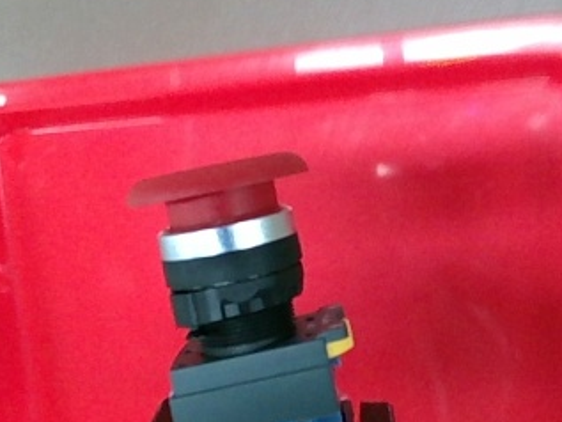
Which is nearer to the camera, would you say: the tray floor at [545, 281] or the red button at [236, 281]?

The red button.

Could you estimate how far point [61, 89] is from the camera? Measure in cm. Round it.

31 centimetres.

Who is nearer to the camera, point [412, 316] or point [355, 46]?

Point [355, 46].

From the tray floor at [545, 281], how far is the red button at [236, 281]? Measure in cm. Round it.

19 centimetres.

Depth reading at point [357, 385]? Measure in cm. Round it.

32 centimetres.

